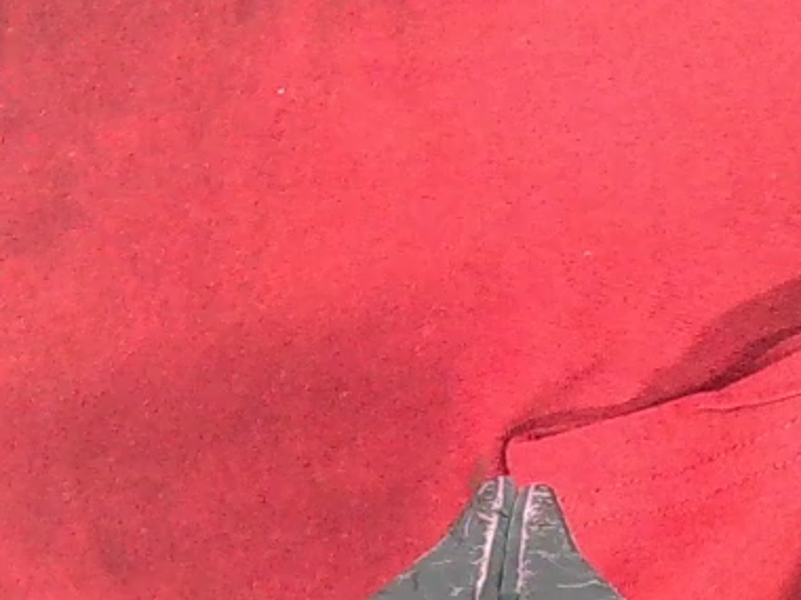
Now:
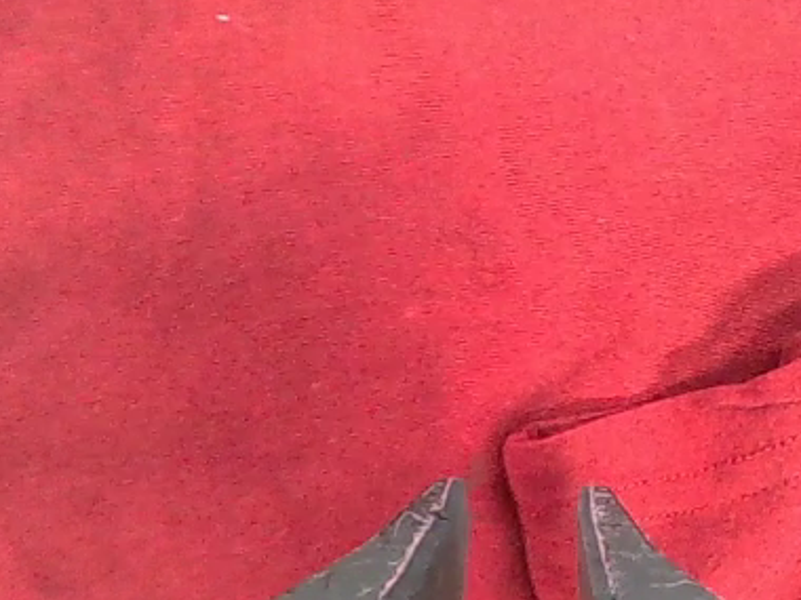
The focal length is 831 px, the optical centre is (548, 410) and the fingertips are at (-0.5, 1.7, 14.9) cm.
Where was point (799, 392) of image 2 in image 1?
[766, 395]
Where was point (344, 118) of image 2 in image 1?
[375, 170]
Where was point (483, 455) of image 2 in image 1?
[489, 454]
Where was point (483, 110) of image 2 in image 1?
[489, 162]
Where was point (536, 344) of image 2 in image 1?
[534, 360]
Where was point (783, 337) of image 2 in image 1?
[756, 357]
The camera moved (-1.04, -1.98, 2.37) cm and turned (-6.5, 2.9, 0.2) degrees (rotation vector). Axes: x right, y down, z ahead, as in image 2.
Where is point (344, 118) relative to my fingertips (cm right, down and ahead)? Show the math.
In image 1: (375, 170)
Lens distortion: small
With the camera's turn undone = (375, 170) rotated by (6.5, -2.9, -0.2) degrees = (321, 61)
Disparity in y = 61 - 118 = -57 px
Pixels from centre = 61 - 410 = -349 px
Depth = (focal length * move down - pixels from centre * move ahead) / disparity = (831 * (-1.98) - (-349) * 2.37) / (-57) = (-1645.38 - (-827.13)) / (-57) = -818.25 / (-57) = 14.4 cm
Right of the camera = (x - centre x) * depth / focal length = (344 - 548) * 14.4 / 831 = -3.5 cm
Down from the camera = (y - centre y) * depth / focal length = (118 - 410) * 14.4 / 831 = -5.1 cm
From the fingertips = (right, down, depth) - fingertips = (-3.5, -5.1, 14.4) - (-0.5, 1.7, 14.9) = (-3.0, -6.8, -0.5) cm
Between the fingers? no
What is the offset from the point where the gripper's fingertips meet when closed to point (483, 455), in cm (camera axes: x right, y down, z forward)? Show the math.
In image 1: (489, 454)
Lens distortion: small
With the camera's turn undone = (489, 454) rotated by (6.5, -2.9, -0.2) degrees = (446, 360)
Disparity in y = 360 - 455 = -95 px
Pixels from centre = 360 - 410 = -50 px
Depth = (focal length * move down - pixels from centre * move ahead) / disparity = (831 * (-1.98) - (-50) * 2.37) / (-95) = (-1645.38 - (-118.5)) / (-95) = -1526.88 / (-95) = 16.1 cm
Right of the camera = (x - centre x) * depth / focal length = (483 - 548) * 16.1 / 831 = -1.3 cm
Down from the camera = (y - centre y) * depth / focal length = (455 - 410) * 16.1 / 831 = 0.9 cm
From the fingertips = (right, down, depth) - fingertips = (-1.3, 0.9, 16.1) - (-0.5, 1.7, 14.9) = (-0.8, -0.8, 1.2) cm
Between the fingers? maybe
